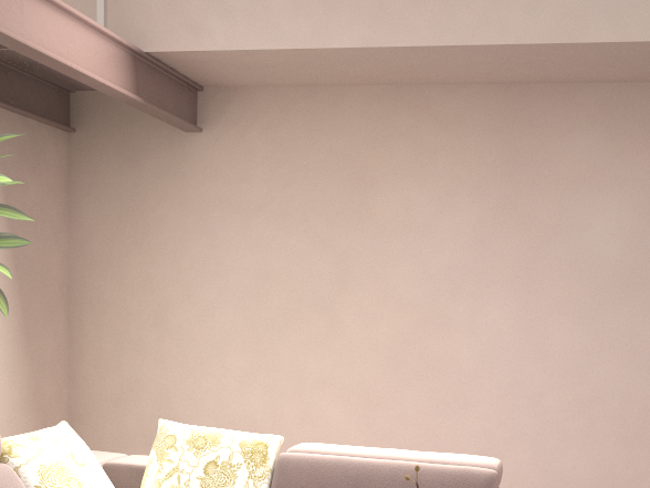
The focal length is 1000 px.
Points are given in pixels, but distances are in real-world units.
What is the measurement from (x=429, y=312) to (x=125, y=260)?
1612 millimetres

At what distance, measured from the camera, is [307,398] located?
5.09 meters

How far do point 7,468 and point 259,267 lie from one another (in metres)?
2.34

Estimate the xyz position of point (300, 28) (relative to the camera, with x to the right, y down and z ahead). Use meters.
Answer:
(-0.10, -0.84, 4.51)

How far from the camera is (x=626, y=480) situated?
4681 millimetres

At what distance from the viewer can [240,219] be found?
5.24m

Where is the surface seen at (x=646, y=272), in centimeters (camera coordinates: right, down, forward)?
(146, 14, 475)

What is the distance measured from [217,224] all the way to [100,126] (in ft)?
2.59

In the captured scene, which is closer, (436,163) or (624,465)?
(624,465)

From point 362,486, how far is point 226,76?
93.2 inches

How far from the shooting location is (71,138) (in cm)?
550

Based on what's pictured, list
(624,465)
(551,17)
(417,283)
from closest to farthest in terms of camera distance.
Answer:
(551,17) → (624,465) → (417,283)

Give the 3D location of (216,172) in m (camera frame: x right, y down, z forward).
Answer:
(-0.54, -0.34, 5.29)

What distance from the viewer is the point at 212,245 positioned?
5.27 m

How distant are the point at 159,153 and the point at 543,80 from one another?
6.18ft

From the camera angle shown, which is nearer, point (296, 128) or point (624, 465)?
point (624, 465)

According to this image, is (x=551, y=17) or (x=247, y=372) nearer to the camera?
(x=551, y=17)

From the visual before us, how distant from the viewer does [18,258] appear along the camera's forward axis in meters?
4.98

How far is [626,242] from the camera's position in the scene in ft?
15.7

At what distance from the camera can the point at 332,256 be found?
201 inches

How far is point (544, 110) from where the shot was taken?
4.92m

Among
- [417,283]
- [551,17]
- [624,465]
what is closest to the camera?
[551,17]

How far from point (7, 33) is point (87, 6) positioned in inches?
47.1
